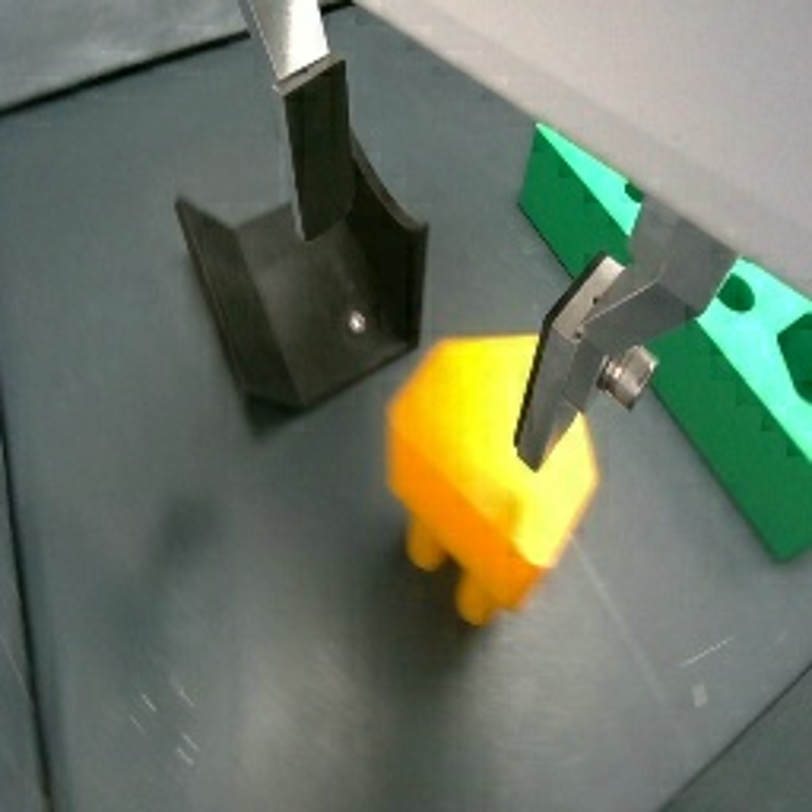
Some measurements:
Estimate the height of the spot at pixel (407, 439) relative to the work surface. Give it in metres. 0.100
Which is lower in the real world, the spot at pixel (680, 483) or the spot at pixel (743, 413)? spot at pixel (680, 483)
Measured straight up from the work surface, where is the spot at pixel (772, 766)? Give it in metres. 0.018
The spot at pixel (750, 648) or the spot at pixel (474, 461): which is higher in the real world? spot at pixel (474, 461)
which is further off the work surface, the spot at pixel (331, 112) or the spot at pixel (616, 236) spot at pixel (331, 112)
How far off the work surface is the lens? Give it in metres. 0.244
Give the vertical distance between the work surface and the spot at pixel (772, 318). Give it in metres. 0.050
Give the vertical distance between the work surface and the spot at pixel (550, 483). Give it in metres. 0.100
